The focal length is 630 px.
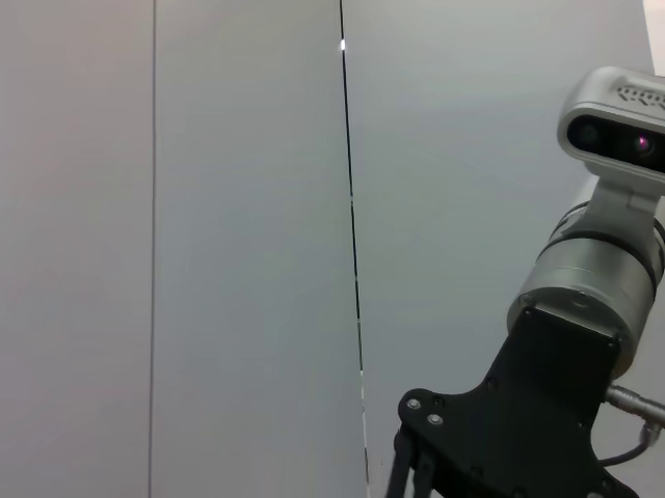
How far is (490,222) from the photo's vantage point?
0.807 metres

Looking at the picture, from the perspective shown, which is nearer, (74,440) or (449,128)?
(74,440)

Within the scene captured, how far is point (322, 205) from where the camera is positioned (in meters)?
0.810

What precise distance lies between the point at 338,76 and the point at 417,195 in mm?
209

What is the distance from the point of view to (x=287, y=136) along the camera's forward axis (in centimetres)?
74.8

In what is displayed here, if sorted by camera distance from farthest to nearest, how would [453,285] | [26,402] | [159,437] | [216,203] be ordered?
[453,285], [216,203], [159,437], [26,402]

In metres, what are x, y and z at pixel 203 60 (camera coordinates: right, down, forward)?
(-0.118, -0.186, 0.617)

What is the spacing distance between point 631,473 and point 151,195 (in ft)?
1.954

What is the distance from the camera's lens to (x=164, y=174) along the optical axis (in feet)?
1.796

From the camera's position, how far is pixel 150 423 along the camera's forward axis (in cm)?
49.9

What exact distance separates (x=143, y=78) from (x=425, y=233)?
434 millimetres

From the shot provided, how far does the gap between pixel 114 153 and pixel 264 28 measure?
307mm

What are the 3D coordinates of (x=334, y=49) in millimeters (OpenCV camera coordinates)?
(12, -287, 899)

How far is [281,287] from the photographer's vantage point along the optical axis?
0.695 m

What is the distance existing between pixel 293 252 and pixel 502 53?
381mm

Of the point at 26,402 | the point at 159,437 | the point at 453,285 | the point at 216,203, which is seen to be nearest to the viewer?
the point at 26,402

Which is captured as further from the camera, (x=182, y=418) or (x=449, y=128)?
(x=449, y=128)

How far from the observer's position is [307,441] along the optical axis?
2.318 feet

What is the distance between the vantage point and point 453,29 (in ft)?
2.801

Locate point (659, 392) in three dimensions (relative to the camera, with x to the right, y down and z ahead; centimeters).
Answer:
(37.0, 15.7, 71.0)

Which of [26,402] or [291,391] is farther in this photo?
[291,391]

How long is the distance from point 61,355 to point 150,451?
0.374ft

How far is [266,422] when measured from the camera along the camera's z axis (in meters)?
0.639
